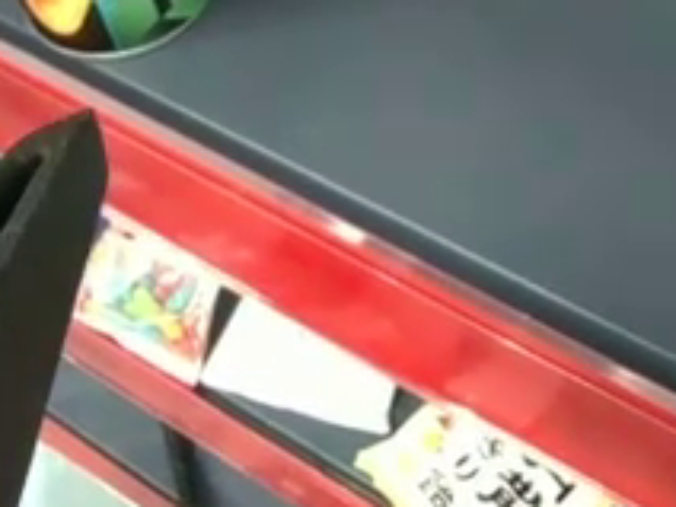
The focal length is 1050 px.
Query: Let me know the depth of point 588,352.
Result: 10.6 in
Query: When you look at this picture and think about how far things are from the camera, which would you say is nearer, point 339,323 or point 674,435?
Result: point 674,435
Query: depth of point 460,250
Result: 11.3 in
Query: Which sits further from the lens, point 601,393 or point 310,135?
Result: point 310,135
Query: I'm wondering how far point 588,352 is from point 543,263.
Result: 1.1 in
Query: What distance is point 543,263 from the camera at?
Result: 11.0 in
